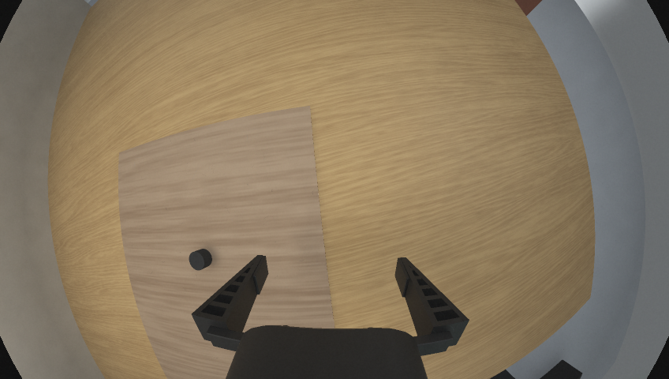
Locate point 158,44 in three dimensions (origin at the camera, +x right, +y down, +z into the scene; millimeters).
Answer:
(-274, -225, 225)

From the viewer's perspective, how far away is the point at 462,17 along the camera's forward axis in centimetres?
22.1

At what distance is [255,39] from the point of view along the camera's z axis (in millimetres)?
221

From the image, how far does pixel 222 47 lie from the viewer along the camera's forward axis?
0.727 feet

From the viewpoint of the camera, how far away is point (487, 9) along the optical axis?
0.729ft

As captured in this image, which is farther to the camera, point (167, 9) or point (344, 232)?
point (167, 9)

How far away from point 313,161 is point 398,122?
92 millimetres

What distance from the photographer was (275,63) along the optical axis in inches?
8.62

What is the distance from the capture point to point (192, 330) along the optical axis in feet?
0.67

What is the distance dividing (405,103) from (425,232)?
0.435 feet

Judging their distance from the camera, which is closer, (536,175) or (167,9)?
(536,175)

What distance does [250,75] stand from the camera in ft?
0.72

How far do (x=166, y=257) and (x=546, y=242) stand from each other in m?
0.48

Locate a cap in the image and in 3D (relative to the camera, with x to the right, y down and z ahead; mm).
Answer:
(200,259), at (-133, 69, 192)

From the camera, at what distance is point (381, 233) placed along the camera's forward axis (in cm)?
20.9

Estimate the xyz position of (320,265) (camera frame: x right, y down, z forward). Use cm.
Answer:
(-1.3, 7.2, 20.7)

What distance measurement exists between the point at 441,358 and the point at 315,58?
379 millimetres
